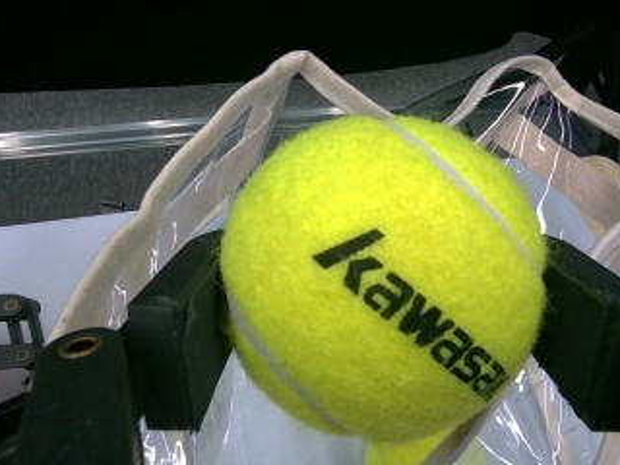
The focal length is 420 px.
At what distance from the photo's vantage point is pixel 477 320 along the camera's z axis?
70mm

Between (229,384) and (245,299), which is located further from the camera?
(229,384)

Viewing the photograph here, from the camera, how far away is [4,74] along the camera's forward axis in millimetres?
1114

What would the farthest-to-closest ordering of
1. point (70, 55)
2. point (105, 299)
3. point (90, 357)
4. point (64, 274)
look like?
point (70, 55) → point (64, 274) → point (105, 299) → point (90, 357)

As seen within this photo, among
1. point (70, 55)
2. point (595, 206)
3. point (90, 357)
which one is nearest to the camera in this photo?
point (90, 357)

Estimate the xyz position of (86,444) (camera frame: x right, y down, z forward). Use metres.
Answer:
(-0.026, 0.025, 0.051)

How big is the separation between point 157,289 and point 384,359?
42 millimetres

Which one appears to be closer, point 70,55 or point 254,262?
point 254,262

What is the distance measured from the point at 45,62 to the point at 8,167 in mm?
309

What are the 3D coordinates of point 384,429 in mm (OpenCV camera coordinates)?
(14, 37, 77)

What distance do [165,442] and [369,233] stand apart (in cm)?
25.8

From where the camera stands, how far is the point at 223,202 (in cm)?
19.6

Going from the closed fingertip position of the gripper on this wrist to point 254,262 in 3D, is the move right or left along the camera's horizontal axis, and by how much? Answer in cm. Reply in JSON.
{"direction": "left", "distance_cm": 2.6}

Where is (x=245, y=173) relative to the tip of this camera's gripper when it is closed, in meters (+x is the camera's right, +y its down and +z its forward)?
(-0.047, -0.036, 0.090)

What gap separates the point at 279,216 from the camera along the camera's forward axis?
0.242ft

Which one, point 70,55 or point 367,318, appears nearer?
point 367,318

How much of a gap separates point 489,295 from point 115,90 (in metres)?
1.504

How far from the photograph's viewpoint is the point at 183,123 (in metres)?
1.289

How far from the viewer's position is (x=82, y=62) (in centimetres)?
112.7

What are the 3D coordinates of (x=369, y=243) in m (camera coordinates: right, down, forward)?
(0.010, 0.002, 0.068)

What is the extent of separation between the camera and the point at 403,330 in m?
0.070

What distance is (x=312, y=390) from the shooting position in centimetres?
7.6

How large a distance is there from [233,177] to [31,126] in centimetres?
135.3

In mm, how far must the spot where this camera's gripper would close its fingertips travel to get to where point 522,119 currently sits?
232

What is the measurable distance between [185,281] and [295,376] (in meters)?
0.026

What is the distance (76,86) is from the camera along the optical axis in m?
1.183

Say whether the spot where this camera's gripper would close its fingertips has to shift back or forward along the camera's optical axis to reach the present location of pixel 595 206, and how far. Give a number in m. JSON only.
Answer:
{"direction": "forward", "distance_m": 0.152}
